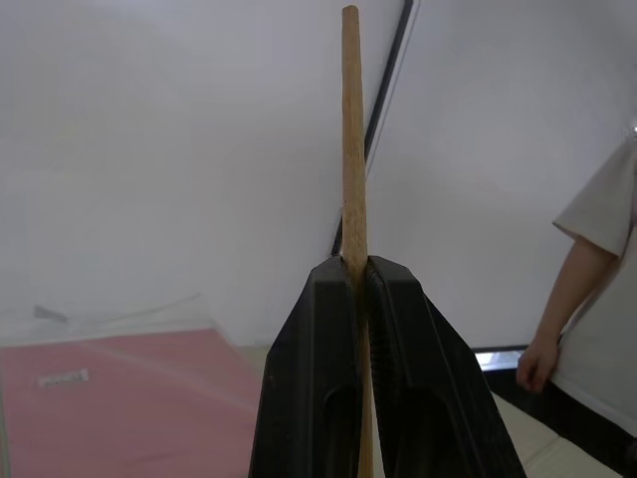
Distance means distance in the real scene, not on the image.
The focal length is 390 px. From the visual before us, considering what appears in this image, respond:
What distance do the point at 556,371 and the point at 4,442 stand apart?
894mm

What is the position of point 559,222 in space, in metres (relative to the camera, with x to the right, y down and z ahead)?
(0.509, -0.036, 0.827)

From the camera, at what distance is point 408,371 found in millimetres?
60

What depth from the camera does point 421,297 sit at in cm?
7.3

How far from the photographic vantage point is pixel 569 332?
0.798 metres

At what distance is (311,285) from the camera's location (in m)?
0.076

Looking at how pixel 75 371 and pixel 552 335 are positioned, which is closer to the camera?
pixel 75 371

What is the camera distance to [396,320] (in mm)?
68

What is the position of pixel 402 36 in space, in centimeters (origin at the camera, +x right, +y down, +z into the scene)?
(15.1, -37.2, 71.2)

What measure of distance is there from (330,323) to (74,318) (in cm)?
63.1

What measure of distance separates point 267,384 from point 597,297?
919 mm

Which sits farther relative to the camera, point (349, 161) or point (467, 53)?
point (467, 53)

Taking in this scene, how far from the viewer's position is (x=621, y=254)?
766 millimetres

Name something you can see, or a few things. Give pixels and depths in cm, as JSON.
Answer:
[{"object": "person", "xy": [597, 259], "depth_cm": 78.4}]

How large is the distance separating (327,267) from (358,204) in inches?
0.86

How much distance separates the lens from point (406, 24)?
70.6 centimetres

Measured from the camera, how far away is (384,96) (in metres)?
0.739

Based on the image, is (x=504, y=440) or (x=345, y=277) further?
(x=345, y=277)
